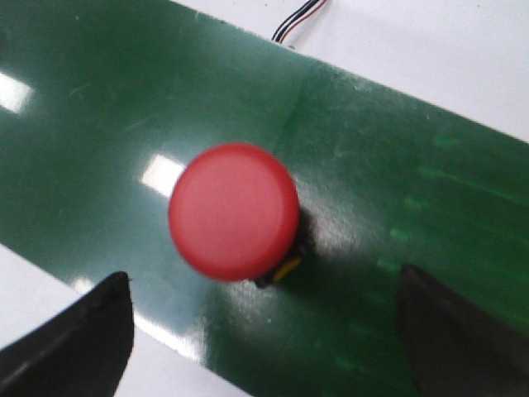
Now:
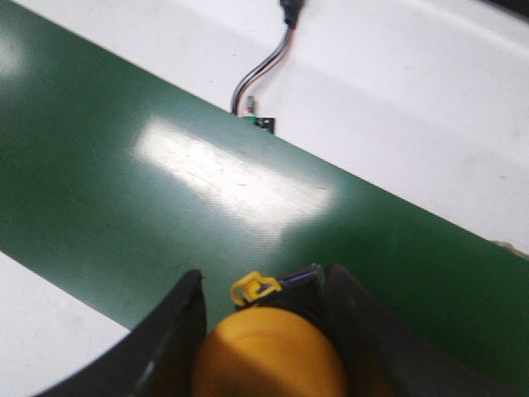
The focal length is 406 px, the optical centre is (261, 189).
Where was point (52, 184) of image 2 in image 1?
[51, 142]
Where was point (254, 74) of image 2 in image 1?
[294, 19]
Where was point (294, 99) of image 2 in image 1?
[342, 49]
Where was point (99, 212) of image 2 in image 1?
[110, 173]
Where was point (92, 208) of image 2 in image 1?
[101, 169]
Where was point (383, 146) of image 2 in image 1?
[457, 98]
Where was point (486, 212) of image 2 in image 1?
out of view
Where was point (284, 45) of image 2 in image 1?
out of view
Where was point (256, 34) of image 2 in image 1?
out of view
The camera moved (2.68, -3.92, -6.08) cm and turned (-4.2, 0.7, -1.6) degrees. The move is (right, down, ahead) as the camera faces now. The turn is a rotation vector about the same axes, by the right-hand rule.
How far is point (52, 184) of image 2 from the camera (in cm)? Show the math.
Same point in image 1: (51, 142)
Lens distortion: small
Corrected for the turn = (51, 142) rotated by (4.2, -0.7, 1.6) degrees = (44, 105)
Disparity in y = 105 − 184 = -79 px
Pixels from centre = 105 − 189 = -84 px
Depth = (focal length × move down − pixels from centre × move ahead) / disparity = (406 × (-3.92) − (-84) × (-6.08)) / (-79) = (-1591.52 − 510.72) / (-79) = -2102.24 / (-79) = 26.6 cm
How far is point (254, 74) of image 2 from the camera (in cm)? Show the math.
Same point in image 1: (294, 19)
Lens distortion: small
Corrected for the turn = (294, 19) rotated by (4.2, -0.7, 1.6) degrees = (295, -16)
Disparity in y = -16 − 74 = -90 px
Pixels from centre = -16 − 189 = -205 px
Depth = (focal length × move down − pixels from centre × move ahead) / disparity = (406 × (-3.92) − (-205) × (-6.08)) / (-90) = (-1591.52 − 1246.4) / (-90) = -2837.92 / (-90) = 31.5 cm
